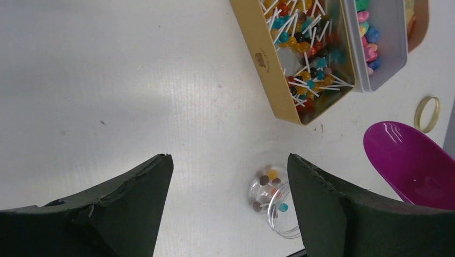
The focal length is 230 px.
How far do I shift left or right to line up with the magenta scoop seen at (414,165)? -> 0.186 m right
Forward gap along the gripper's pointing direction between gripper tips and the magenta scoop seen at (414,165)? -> ~0.041 m
